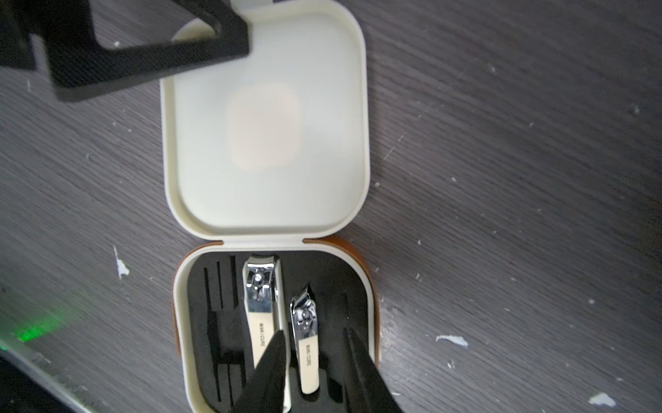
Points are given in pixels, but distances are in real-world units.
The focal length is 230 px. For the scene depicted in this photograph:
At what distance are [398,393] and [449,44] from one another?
0.171 metres

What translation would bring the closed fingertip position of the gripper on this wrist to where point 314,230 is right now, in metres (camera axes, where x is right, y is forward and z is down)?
(-0.005, 0.030, -0.039)

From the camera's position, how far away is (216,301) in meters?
0.132

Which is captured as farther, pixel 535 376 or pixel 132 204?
pixel 132 204

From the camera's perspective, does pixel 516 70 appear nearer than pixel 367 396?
No

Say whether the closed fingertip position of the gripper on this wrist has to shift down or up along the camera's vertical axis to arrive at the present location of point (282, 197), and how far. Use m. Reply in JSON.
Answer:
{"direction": "up", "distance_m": 0.056}

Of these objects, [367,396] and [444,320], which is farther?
[444,320]

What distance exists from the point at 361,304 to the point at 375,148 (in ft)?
0.246

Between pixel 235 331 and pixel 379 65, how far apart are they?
154 millimetres

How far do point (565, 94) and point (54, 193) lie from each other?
0.946 ft

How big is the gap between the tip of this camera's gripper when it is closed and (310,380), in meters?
0.048

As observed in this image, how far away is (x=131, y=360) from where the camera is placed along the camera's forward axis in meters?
0.157

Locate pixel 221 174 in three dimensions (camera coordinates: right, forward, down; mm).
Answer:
(-56, 128, -17)

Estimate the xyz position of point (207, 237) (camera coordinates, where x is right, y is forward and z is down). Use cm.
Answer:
(-6.6, 13.1, 1.6)

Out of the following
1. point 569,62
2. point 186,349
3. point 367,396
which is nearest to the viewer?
point 367,396

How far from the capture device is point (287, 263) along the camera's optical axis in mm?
122

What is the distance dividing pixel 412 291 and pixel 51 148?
232 mm

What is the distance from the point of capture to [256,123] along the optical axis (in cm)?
12.2

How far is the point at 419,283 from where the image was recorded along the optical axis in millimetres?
122

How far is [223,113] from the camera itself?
0.123 m

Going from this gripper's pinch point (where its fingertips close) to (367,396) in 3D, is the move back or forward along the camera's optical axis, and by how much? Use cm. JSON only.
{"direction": "back", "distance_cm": 3.3}

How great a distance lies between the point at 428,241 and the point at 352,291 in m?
0.046

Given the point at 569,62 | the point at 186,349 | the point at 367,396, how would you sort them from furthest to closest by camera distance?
the point at 186,349, the point at 569,62, the point at 367,396

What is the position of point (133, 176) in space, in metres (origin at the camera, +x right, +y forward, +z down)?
(-0.113, 0.138, -0.017)

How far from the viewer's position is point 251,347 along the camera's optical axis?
0.433 ft

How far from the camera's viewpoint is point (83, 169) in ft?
0.471

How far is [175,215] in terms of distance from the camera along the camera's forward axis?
13.2 cm
